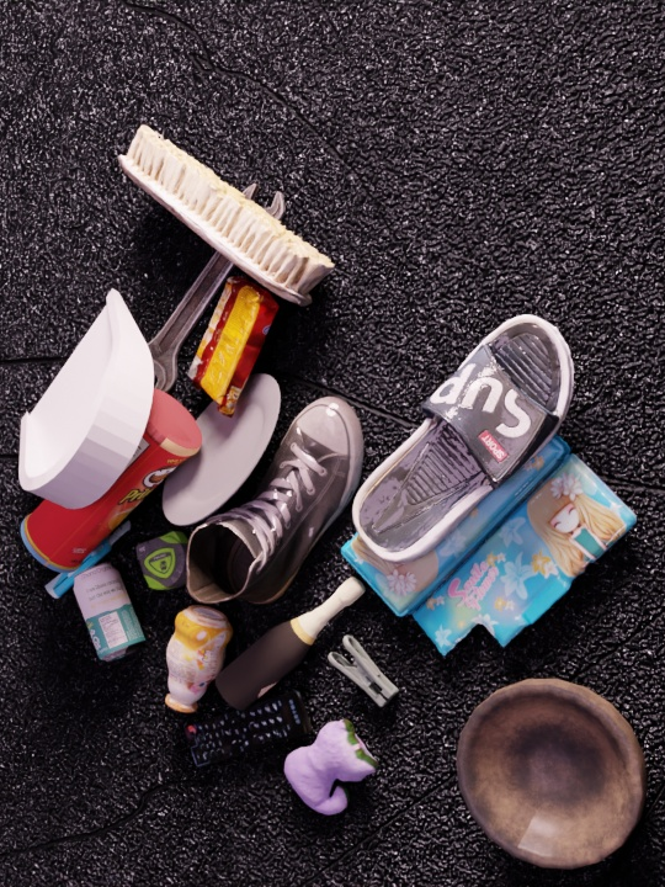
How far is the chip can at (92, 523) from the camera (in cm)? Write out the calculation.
Opposite edges: (35, 559), (189, 411)
Real size across the line of sight ~ 22.7 cm
Size in the image = sqrt((189 - 35)**2 + (559 - 411)**2) = 214 px
Focal length ~ 1130 px
Distance = focal length * real size / size in the image = 1130 * 22.7 / 214 = 119.9 cm
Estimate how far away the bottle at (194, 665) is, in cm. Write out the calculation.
Opposite edges: (209, 606), (178, 712)
Real size across the line of sight ~ 11.7 cm
Size in the image = sqrt((209 - 178)**2 + (712 - 606)**2) = 110 px
Distance = focal length * real size / size in the image = 1130 * 11.7 / 110 = 120.2 cm
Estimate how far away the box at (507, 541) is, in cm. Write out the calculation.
Opposite edges: (390, 610), (566, 445)
Real size across the line of sight ~ 22.5 cm
Size in the image = sqrt((566 - 390)**2 + (610 - 445)**2) = 241 px
Distance = focal length * real size / size in the image = 1130 * 22.5 / 241 = 105.5 cm
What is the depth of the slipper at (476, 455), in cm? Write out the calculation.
Opposite edges: (565, 340), (363, 543)
Real size across the line of sight ~ 25.8 cm
Size in the image = sqrt((565 - 363)**2 + (543 - 340)**2) = 286 px
Distance = focal length * real size / size in the image = 1130 * 25.8 / 286 = 101.9 cm
